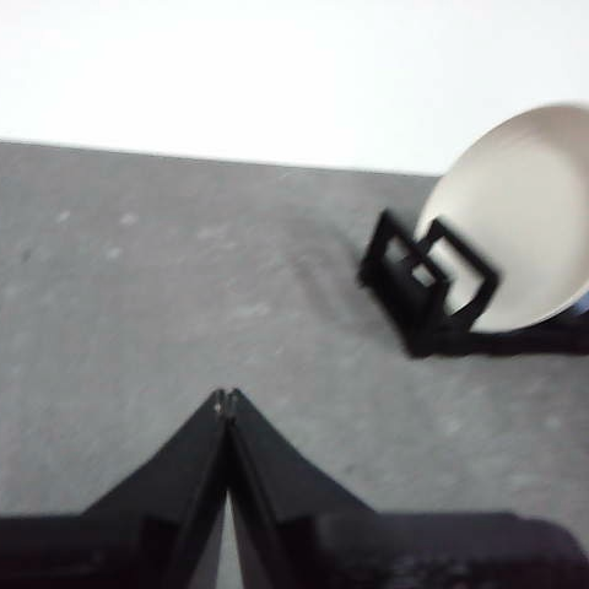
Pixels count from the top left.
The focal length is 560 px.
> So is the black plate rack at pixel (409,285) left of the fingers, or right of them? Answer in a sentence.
For alignment with the black plate rack at pixel (409,285), the direction of travel is right.
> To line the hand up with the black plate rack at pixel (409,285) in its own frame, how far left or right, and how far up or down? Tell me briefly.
You'd move 15.9 centimetres right and 9.0 centimetres down.
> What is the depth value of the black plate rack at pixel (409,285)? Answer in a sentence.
The black plate rack at pixel (409,285) lies at roughly 48.6 centimetres from the camera.
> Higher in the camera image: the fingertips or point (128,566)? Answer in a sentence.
The fingertips are higher in the camera image.
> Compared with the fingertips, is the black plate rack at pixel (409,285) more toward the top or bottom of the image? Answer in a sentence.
The black plate rack at pixel (409,285) is closer to the top edge than the fingertips.
